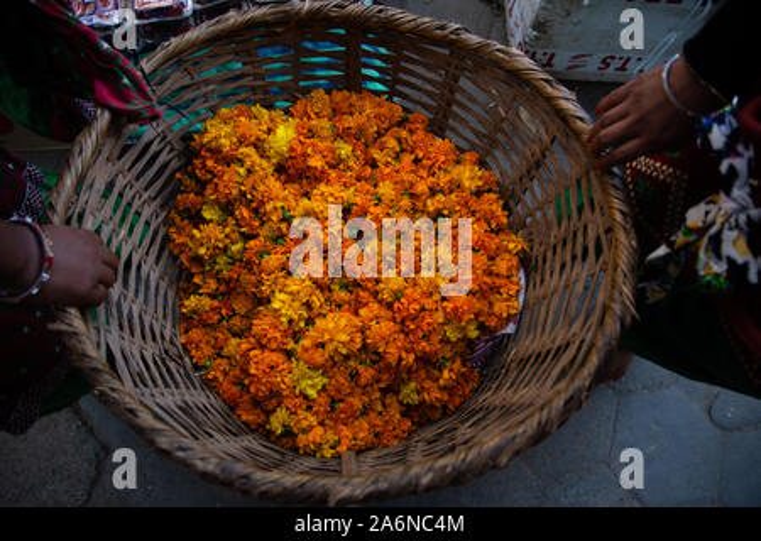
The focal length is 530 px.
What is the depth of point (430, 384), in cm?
64.4
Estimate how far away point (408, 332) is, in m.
0.620
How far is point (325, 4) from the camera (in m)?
0.677
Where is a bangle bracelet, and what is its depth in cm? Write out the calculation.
Position in the image: (670, 90)
Opposite edges: (667, 63), (687, 115)
Size in the image = √((687 - 667)² + (115 - 63)²) = 56 px
Physical size ≈ 5.4 cm
Depth = focal length × physical size / size in the image = 530 × 5.4 / 56 = 51.1 cm
